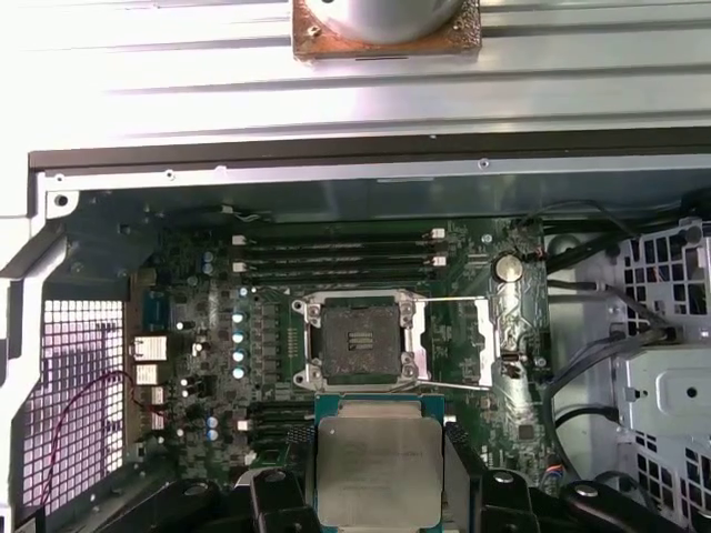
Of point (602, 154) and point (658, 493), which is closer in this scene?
point (602, 154)

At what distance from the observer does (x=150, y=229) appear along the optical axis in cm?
28.9

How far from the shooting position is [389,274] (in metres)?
0.34

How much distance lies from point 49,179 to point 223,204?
0.11 meters

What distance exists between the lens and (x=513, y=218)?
338 mm

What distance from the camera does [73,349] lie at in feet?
0.82

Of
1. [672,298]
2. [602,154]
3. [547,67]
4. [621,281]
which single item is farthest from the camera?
[547,67]

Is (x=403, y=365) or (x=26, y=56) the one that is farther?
(x=26, y=56)

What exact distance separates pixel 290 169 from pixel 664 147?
0.532 feet

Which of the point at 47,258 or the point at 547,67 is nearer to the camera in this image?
the point at 47,258

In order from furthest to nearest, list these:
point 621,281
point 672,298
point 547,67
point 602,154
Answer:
point 547,67 → point 621,281 → point 672,298 → point 602,154

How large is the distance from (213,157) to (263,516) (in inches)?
5.85

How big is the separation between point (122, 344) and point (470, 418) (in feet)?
0.84

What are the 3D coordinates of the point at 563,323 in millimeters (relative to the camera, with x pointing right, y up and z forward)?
(166, -41, 345)

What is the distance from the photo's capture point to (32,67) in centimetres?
36.7

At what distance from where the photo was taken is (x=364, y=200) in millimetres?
277

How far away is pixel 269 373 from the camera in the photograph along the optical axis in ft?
1.07

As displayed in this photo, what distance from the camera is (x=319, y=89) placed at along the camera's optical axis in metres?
0.37

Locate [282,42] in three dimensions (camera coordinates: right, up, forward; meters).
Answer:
(-0.060, 0.193, 0.370)

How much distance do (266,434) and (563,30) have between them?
1.337 ft

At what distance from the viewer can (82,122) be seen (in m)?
0.36

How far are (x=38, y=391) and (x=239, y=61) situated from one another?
287 mm

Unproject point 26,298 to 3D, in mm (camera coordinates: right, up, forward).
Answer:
(-156, -13, 208)
